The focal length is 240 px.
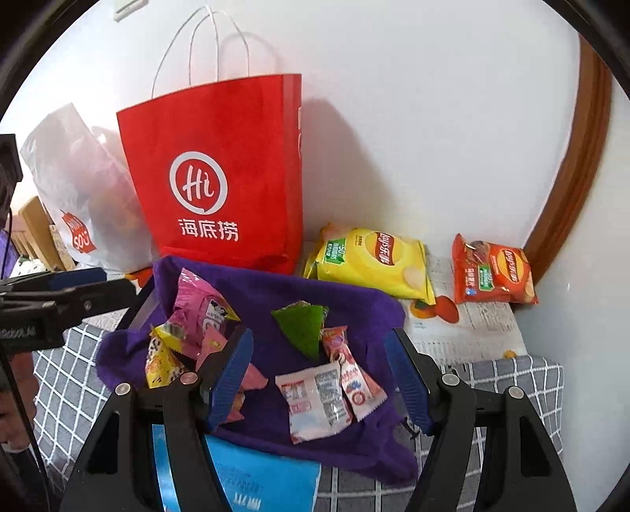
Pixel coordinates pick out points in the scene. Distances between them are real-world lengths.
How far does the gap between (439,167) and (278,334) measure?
327 mm

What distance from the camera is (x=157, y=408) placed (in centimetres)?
5.9

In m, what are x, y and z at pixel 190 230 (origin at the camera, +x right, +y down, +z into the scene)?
(-0.177, -0.052, 0.298)

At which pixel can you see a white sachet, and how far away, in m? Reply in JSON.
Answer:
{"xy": [315, 396], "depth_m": 0.211}

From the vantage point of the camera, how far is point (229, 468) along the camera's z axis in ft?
0.418

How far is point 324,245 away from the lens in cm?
33.9

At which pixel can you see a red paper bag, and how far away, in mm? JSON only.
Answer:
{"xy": [221, 173], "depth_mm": 237}

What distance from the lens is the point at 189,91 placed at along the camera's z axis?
168 millimetres

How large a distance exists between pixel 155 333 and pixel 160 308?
0.311ft

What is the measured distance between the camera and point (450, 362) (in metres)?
0.261

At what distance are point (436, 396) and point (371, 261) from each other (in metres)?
0.272

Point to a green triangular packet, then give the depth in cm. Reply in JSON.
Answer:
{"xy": [305, 325], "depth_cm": 24.6}

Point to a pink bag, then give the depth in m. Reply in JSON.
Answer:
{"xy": [197, 311], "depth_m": 0.231}

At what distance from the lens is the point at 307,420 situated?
0.199m

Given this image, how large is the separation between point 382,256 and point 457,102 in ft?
0.839

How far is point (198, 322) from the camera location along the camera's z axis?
0.227 meters

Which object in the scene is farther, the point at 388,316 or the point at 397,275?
the point at 397,275

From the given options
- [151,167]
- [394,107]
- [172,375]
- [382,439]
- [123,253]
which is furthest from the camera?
[123,253]

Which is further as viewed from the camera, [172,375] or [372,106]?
[372,106]

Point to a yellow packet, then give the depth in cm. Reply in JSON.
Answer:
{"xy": [162, 362], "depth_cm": 19.3}

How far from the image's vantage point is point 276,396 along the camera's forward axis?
0.735 feet

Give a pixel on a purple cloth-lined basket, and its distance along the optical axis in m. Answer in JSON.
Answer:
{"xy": [260, 299], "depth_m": 0.316}

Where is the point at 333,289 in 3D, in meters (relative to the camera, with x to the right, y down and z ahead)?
(0.017, 0.026, 0.307)
